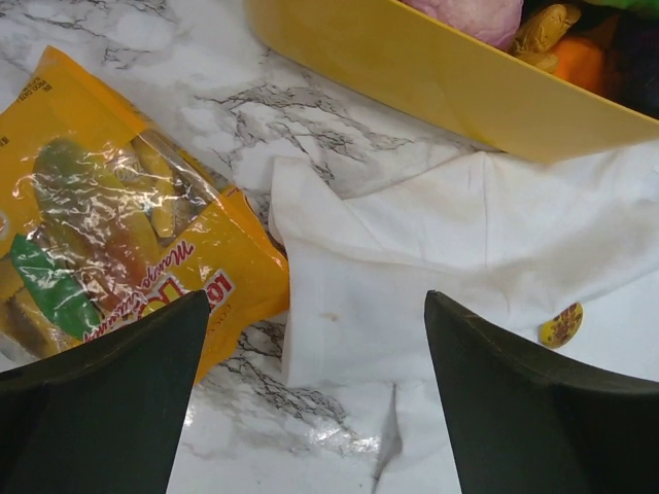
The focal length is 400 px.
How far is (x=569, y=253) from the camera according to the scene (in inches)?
13.12

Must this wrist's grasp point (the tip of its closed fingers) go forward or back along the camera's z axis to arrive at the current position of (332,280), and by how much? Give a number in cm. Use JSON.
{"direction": "forward", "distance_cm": 9.3}

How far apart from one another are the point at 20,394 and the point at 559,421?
84 millimetres

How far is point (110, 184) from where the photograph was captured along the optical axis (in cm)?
20.1

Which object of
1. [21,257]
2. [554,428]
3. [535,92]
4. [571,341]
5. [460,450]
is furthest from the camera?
[571,341]

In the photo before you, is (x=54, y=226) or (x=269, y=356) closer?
(x=54, y=226)

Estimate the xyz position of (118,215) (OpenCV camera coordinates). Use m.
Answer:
(-0.108, -0.018, 0.202)

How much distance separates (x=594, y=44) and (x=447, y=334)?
265 millimetres

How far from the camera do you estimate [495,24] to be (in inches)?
8.17

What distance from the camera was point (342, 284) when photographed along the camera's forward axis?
0.814ft

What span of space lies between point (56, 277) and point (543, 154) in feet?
1.059

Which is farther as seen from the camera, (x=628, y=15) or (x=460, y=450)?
(x=628, y=15)

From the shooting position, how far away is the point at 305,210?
0.943 ft

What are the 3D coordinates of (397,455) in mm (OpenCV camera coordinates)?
(48, 150, 295)

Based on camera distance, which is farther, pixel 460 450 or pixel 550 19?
pixel 550 19

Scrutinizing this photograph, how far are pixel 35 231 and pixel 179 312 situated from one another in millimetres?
122

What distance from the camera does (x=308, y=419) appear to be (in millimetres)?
282

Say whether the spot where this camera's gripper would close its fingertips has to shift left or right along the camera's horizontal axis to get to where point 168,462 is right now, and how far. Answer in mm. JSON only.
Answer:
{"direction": "left", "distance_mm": 41}

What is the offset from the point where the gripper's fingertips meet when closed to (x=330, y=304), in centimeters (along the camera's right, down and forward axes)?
(0.5, 1.3, 9.5)

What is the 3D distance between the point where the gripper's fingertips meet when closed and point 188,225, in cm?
9.8

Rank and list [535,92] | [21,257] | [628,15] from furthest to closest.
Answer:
[628,15]
[535,92]
[21,257]

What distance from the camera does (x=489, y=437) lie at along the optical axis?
0.298 ft

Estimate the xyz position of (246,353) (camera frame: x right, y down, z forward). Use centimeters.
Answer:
(-5.9, 7.0, 27.5)

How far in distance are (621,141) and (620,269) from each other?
0.491ft

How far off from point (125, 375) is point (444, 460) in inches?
11.03

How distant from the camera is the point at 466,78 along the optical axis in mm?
223

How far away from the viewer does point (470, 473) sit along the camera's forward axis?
0.104 metres
